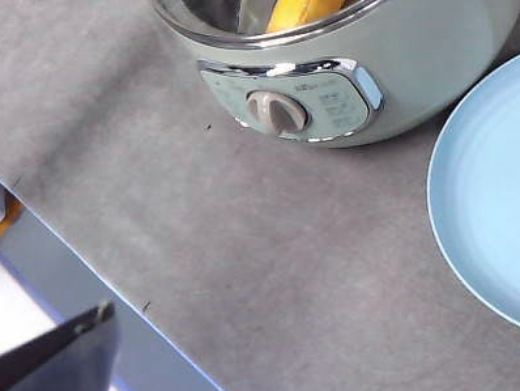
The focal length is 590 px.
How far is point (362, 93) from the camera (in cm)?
35.0
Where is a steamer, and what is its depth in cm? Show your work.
Location: (423, 50)
Edge pixels: (162, 20), (515, 20)
Span in pixels = 515 − 162 = 353 px
Actual span ≈ 22.8 cm
Depth = focal length × actual span ÷ span in pixels = 590 × 22.8 ÷ 353 = 38.1 cm
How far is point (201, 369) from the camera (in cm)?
41.2
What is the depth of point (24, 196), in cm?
55.3
